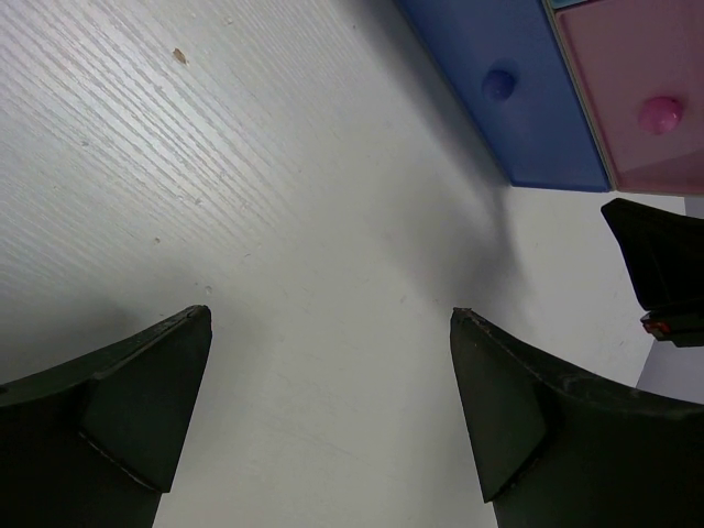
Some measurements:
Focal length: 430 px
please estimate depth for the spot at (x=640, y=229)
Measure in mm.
That's 290 mm.

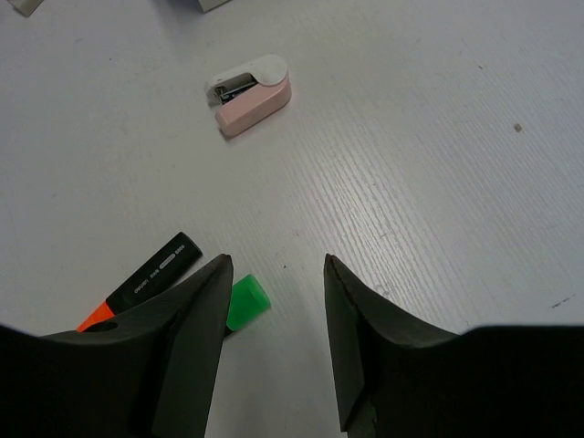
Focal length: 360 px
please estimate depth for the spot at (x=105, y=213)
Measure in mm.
That's 285 mm.

